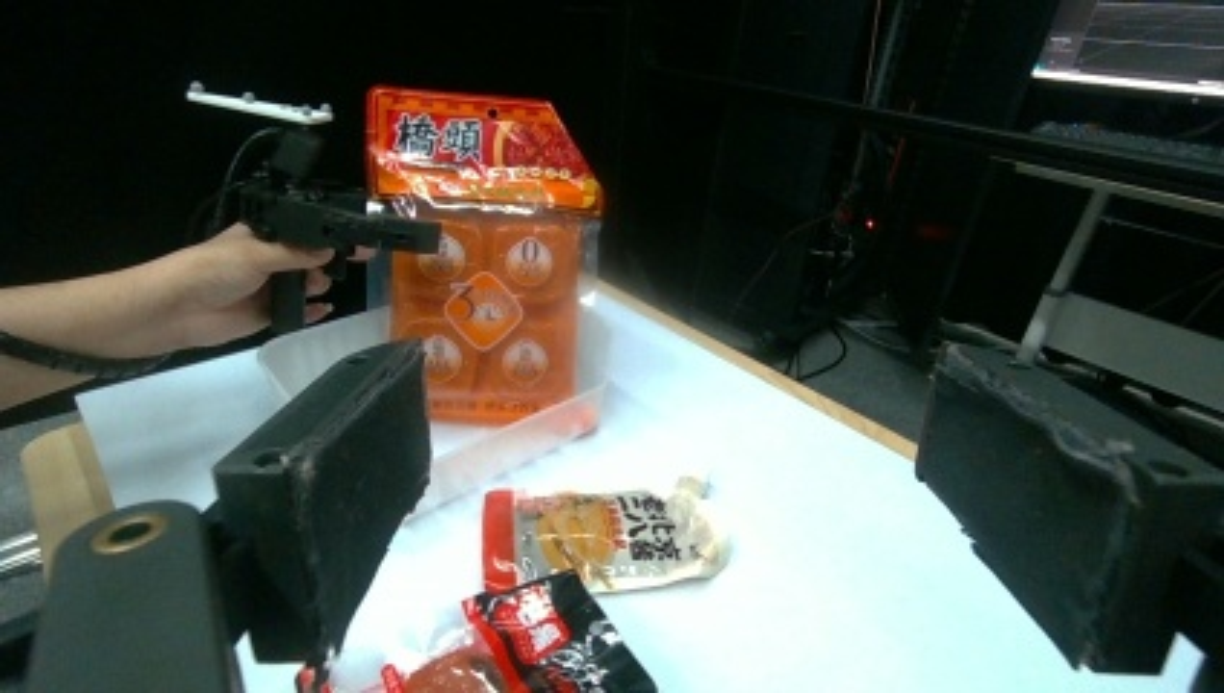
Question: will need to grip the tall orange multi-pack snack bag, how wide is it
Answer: approx. 15.9 centimeters

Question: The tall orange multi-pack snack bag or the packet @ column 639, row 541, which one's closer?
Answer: the packet

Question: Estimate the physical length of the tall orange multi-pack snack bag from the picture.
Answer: approx. 26.2 centimeters

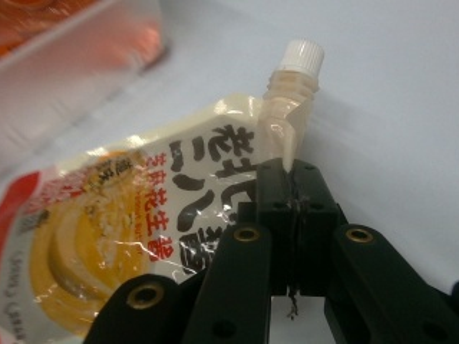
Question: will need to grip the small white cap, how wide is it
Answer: approx. 1.4 centimeters

